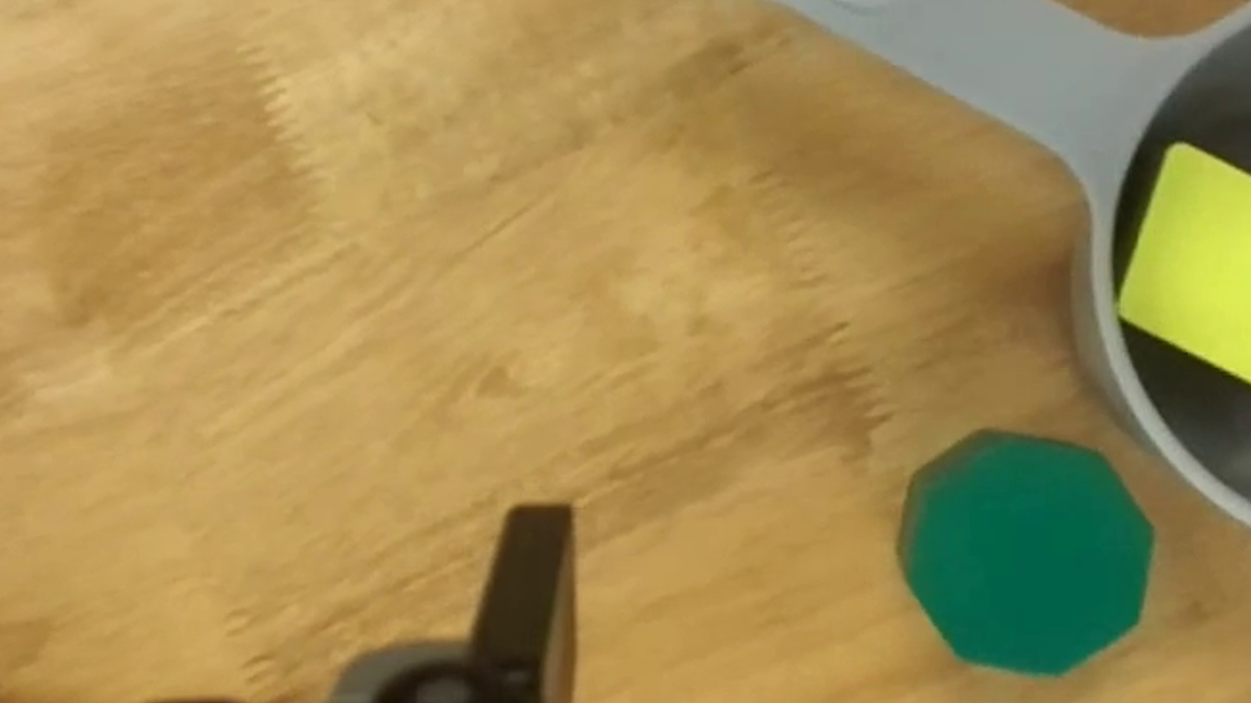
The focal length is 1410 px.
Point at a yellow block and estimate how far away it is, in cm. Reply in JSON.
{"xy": [1227, 265], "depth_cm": 22.0}
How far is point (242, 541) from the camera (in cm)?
27.6
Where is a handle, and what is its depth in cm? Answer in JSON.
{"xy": [1023, 58], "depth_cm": 20.5}
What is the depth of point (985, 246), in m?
0.263
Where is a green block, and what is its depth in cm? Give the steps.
Position in the image: (1023, 523)
Edges: (955, 444), (1095, 653)
Size in pixels = √((1095 - 955)² + (653 - 444)²) = 252 px
Real size ≈ 4.0 cm
Depth = focal length · real size / size in pixels = 1410 · 4.0 / 252 = 22.4 cm
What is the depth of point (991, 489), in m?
0.224
